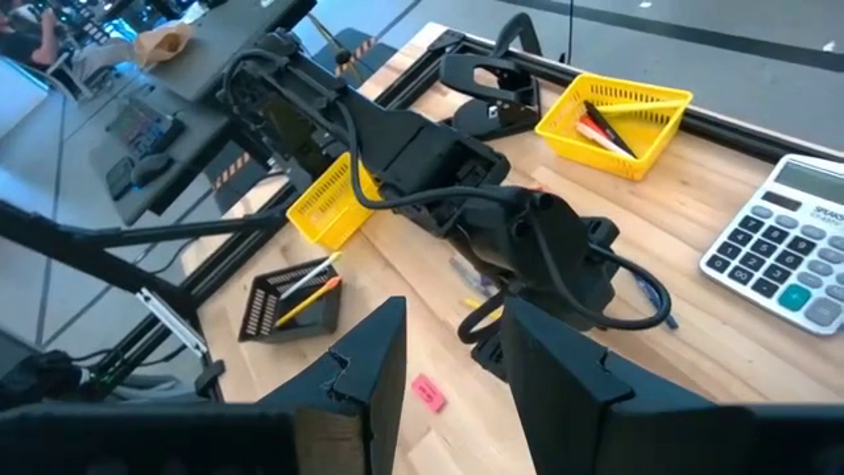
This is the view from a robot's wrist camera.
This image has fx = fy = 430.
[INFO] the yellow bin at (646, 127) span across: 6 in.
[INFO] measured depth of the pink eraser at (423, 387): 20 in.
